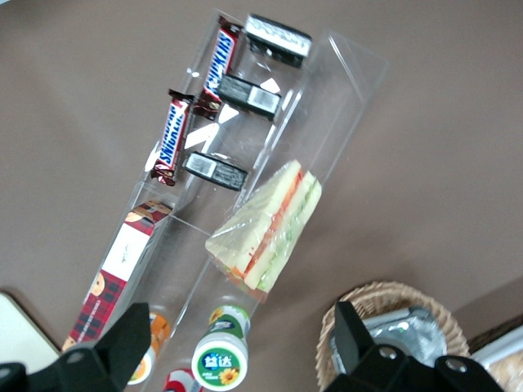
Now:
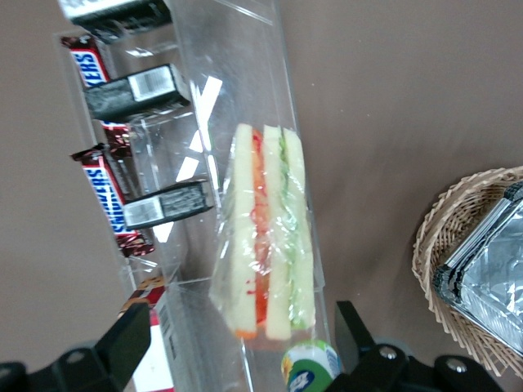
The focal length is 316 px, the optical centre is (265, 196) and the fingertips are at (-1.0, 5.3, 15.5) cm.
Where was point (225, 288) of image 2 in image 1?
[236, 244]
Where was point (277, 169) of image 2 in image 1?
[299, 201]
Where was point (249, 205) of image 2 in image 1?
[274, 211]
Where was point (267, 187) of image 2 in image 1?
[288, 207]
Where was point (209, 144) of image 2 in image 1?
[268, 156]
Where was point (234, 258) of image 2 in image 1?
[251, 232]
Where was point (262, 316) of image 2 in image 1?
[248, 269]
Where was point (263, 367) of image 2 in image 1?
[200, 306]
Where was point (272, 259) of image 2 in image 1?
[268, 246]
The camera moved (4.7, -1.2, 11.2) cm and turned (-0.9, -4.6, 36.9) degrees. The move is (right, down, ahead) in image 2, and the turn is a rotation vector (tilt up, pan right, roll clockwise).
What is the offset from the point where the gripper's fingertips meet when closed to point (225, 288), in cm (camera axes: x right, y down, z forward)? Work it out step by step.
Same point in image 1: (236, 244)
Lens distortion: small
Without the rotation = (236, 244) rotated by (0.9, 4.6, -36.9) degrees = (293, 239)
Disparity in x = 293 − 225 = 68 px
Pixels from centre = 293 − 265 = 28 px
Depth = (focal length × move right − pixels from centre × move ahead) / disparity = (316 × 4.7 − 28 × 11.2) / 68 = (1485.2 − 313.6) / 68 = 1171.6 / 68 = 17.2 cm
Right of the camera = (x − centre x) × depth / focal length = (225 − 265) × 17.2 / 316 = -2.2 cm
Down from the camera = (y − centre y) × depth / focal length = (288 − 196) × 17.2 / 316 = 5.0 cm
Offset = (right, down, depth) − fingertips = (-2.2, 5.0, 17.2) − (-1.0, 5.3, 15.5) = (-1.2, -0.3, 1.7) cm
Would closing now pinch that exact spot? no
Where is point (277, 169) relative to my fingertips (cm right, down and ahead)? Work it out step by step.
Same point in image 1: (299, 201)
Lens distortion: small
Without the rotation = (299, 201) rotated by (0.9, 4.6, -36.9) degrees = (318, 167)
Disparity in x = 318 − 277 = 41 px
Pixels from centre = 318 − 265 = 53 px
Depth = (focal length × move right − pixels from centre × move ahead) / disparity = (316 × 4.7 − 53 × 11.2) / 41 = (1485.2 − 593.6) / 41 = 891.6 / 41 = 21.7 cm
Right of the camera = (x − centre x) × depth / focal length = (277 − 265) × 21.7 / 316 = 0.8 cm
Down from the camera = (y − centre y) × depth / focal length = (169 − 196) × 21.7 / 316 = -1.9 cm
Offset = (right, down, depth) − fingertips = (0.8, -1.9, 21.7) − (-1.0, 5.3, 15.5) = (1.8, -7.2, 6.2) cm
Would closing now pinch that exact spot? no
